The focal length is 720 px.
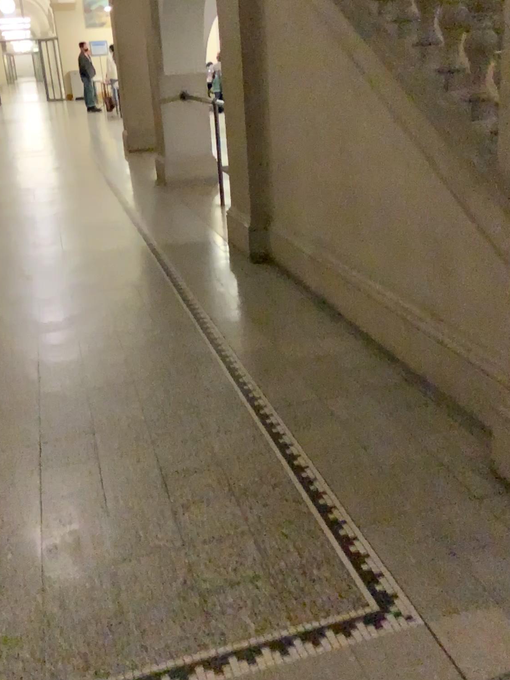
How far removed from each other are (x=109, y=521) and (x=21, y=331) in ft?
6.49

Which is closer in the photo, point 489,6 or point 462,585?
point 462,585

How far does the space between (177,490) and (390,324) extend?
1338 mm

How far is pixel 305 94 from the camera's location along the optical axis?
3.81 m

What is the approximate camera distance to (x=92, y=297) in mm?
4413

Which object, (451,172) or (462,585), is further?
(451,172)

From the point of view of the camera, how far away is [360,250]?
11.3ft

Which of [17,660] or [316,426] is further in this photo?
[316,426]

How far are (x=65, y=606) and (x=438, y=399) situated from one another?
64.4 inches

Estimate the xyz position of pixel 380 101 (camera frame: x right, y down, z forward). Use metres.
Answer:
(0.53, -1.00, 2.97)

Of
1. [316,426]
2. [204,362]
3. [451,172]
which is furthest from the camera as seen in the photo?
[204,362]

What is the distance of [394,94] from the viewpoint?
285 cm

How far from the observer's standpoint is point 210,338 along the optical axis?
12.0 ft

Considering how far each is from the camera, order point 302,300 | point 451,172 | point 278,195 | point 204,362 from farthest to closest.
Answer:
point 278,195, point 302,300, point 204,362, point 451,172

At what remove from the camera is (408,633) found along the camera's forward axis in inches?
69.9

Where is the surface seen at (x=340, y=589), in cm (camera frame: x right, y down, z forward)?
(23, 66, 194)

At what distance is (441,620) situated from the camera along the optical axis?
5.93 ft

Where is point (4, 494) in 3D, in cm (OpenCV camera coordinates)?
(-85, 52, 246)

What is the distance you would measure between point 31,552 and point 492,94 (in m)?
2.09

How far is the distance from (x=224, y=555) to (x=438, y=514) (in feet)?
2.16

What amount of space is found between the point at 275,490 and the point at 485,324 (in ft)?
3.01

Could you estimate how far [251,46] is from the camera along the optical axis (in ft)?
15.3

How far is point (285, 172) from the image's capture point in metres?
4.39
